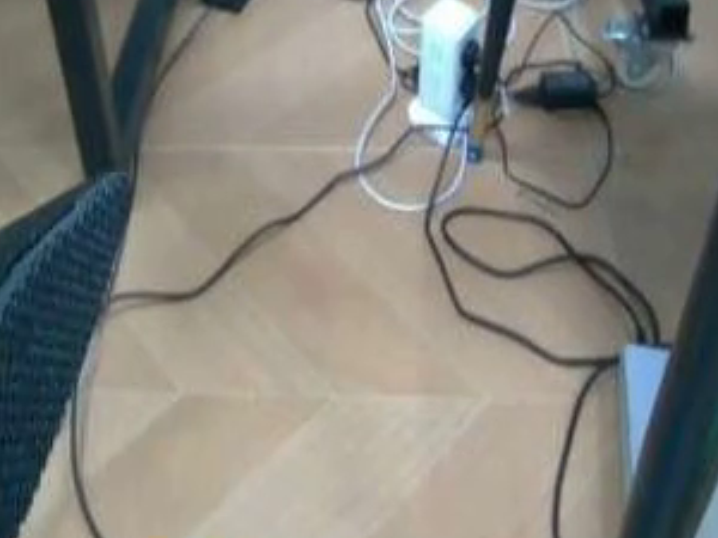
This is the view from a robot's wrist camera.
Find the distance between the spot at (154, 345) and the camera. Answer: 1045 mm.
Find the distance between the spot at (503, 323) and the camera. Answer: 1050 mm.
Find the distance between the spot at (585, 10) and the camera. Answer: 1485 mm.
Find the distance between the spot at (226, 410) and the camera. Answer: 981 mm.
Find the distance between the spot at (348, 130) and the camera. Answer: 1293 mm.
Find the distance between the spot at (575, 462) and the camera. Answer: 926 mm.
